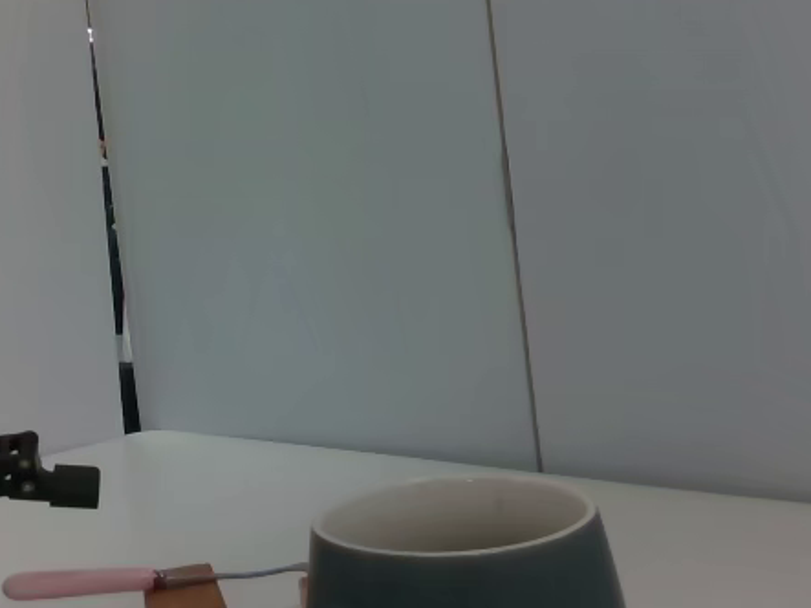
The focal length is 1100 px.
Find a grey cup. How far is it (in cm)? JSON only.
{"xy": [498, 561], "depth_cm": 26.3}
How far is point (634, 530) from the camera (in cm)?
56.3
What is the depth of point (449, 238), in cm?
72.0
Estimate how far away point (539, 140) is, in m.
0.66
